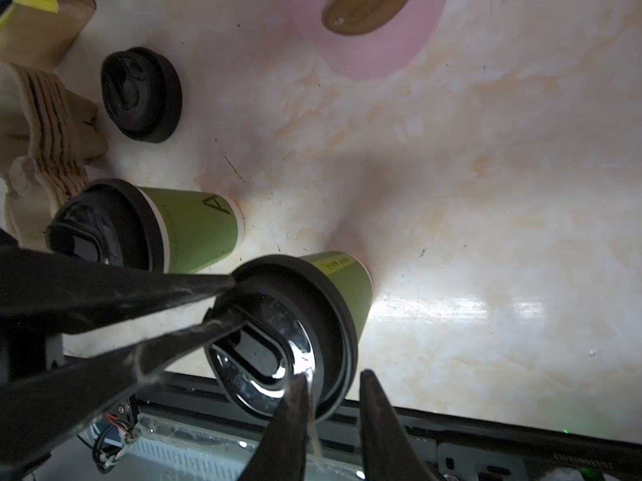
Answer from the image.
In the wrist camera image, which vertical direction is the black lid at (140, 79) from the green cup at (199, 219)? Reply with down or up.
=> Up
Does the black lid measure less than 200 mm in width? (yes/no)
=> Yes
